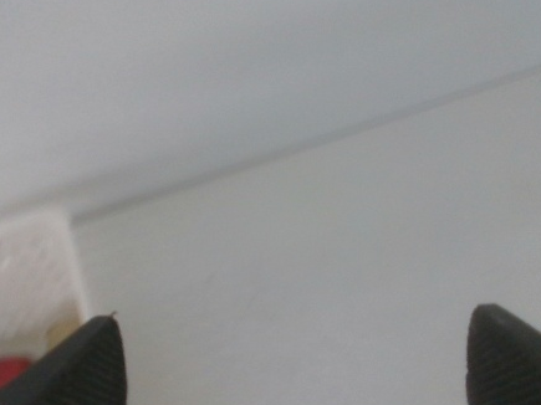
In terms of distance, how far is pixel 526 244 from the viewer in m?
0.544

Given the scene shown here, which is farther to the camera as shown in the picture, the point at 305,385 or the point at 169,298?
the point at 169,298

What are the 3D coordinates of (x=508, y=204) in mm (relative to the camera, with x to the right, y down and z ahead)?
(243, 2, 572)

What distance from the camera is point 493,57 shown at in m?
0.632

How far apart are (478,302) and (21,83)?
435 millimetres

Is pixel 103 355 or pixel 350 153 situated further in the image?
pixel 350 153

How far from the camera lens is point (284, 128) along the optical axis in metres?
0.603

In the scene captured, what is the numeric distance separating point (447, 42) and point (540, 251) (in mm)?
232

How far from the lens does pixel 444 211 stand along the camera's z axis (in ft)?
1.879

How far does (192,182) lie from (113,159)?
0.096 meters

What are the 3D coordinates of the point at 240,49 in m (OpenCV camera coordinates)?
(-0.026, -0.136, 0.501)

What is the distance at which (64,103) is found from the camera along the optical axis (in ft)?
1.588

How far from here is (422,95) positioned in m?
0.639

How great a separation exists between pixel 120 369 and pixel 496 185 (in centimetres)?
54.7

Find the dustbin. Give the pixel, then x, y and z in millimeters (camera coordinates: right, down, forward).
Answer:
(42,252), at (-181, 40, 453)

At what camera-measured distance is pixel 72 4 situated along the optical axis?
0.416m

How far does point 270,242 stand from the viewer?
0.570 meters
